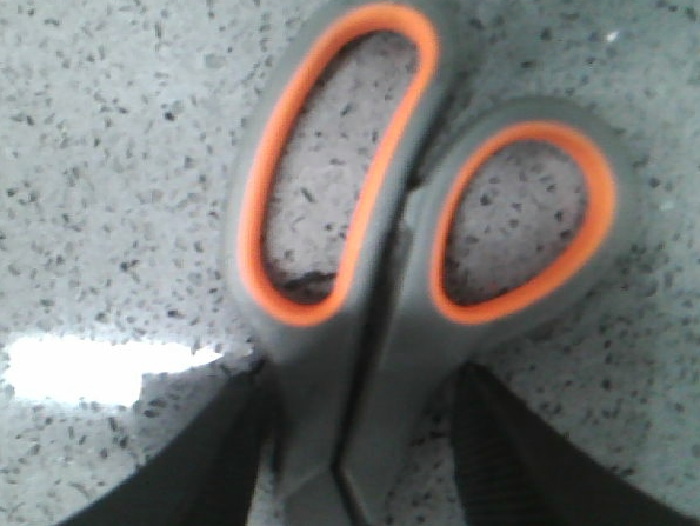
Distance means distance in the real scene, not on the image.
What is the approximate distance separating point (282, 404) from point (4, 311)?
65 millimetres

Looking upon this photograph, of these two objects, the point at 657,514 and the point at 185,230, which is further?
the point at 185,230

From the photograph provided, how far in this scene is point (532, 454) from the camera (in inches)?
3.14

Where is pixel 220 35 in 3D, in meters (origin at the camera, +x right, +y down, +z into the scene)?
(-0.028, -0.049, 0.125)

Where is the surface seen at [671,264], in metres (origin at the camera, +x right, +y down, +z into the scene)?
(0.070, 0.000, 0.125)

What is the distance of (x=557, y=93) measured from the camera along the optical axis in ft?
0.404

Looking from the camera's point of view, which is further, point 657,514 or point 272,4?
point 272,4

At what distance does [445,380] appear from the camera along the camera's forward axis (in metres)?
0.123

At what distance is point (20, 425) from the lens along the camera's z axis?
0.429 feet

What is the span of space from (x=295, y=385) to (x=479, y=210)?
0.054 metres

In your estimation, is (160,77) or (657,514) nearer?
(657,514)

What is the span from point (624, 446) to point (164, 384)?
0.336 ft

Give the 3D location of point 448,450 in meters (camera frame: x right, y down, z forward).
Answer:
(0.022, 0.041, 0.128)

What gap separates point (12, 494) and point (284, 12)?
0.402 ft

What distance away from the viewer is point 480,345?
0.389 feet

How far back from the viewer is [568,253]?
0.121m

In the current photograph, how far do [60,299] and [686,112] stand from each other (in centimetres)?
14.2

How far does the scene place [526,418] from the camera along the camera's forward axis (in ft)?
0.296

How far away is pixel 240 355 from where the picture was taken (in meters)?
0.128

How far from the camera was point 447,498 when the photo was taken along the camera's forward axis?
129 millimetres

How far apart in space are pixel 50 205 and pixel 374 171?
71 millimetres
